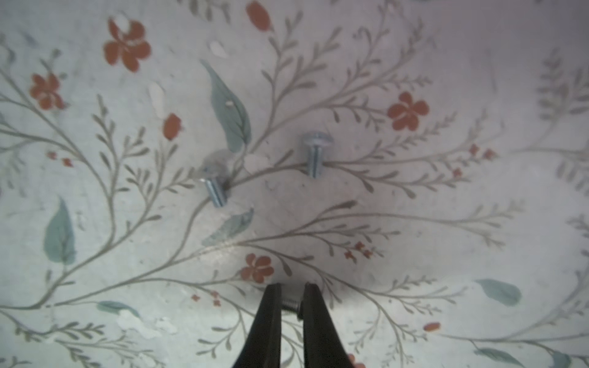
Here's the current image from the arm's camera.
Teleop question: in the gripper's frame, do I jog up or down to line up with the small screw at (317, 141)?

up

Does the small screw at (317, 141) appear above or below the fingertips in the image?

above

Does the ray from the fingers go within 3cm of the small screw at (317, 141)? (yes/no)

no

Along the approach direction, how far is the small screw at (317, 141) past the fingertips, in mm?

17mm

